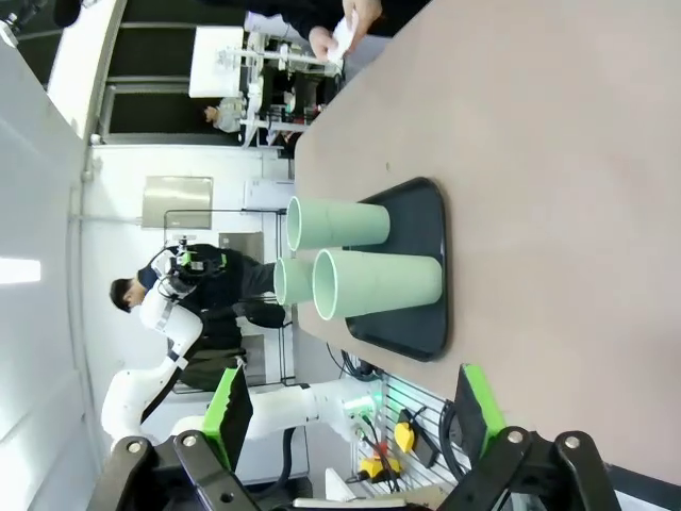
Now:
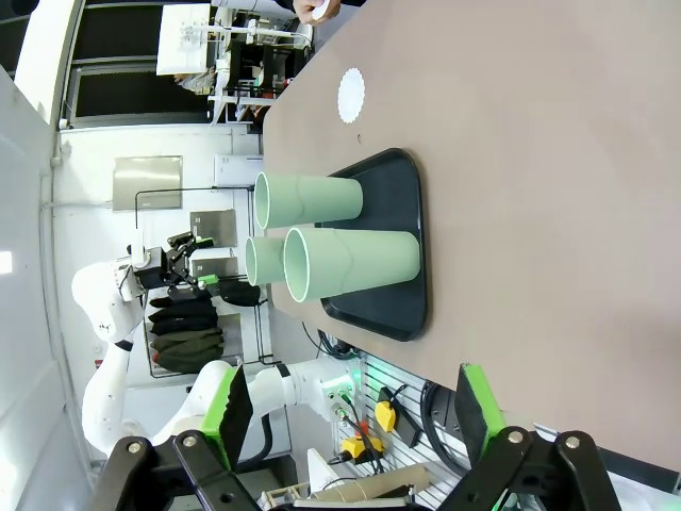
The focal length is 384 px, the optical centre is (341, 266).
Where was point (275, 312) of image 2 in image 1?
[299, 333]
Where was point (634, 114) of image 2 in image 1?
[640, 144]
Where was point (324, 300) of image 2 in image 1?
[348, 320]
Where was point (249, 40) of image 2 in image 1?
[281, 66]
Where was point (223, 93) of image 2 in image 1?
[255, 117]
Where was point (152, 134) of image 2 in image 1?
[184, 154]
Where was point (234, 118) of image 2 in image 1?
[265, 143]
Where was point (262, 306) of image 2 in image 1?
[286, 328]
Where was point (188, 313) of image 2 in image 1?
[213, 332]
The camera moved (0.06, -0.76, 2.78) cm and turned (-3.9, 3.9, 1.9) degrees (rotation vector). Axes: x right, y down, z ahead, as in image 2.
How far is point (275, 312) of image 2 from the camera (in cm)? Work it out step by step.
Match in image 1: (299, 333)
Lens distortion: small
Corrected for the turn = (299, 333) rotated by (3.9, -3.9, -1.9) degrees = (275, 309)
Disparity in y = 309 - 312 = -3 px, too small to triangulate
Estimated depth: about 412.8 cm
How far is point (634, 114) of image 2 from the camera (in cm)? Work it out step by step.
Match in image 1: (640, 144)
Lens distortion: too large to triangulate
Estimated depth: about 21.7 cm
